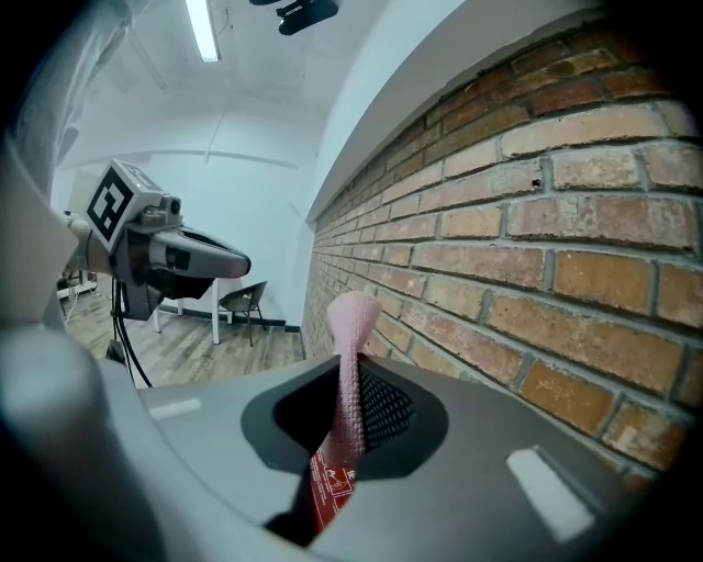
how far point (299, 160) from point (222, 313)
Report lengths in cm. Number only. 220.1
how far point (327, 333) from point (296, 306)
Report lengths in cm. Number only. 132.0
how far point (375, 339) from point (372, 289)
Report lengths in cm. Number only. 14.2
